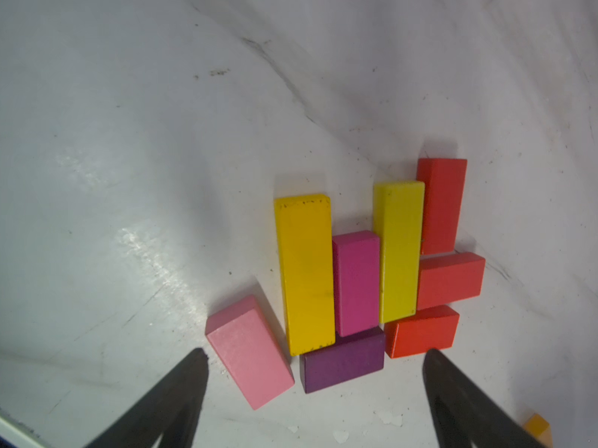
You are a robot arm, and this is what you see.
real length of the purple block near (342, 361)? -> approximately 0.061 m
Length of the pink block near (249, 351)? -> approximately 0.063 m
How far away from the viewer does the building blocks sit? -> approximately 0.156 m
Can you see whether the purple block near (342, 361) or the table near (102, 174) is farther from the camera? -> the purple block
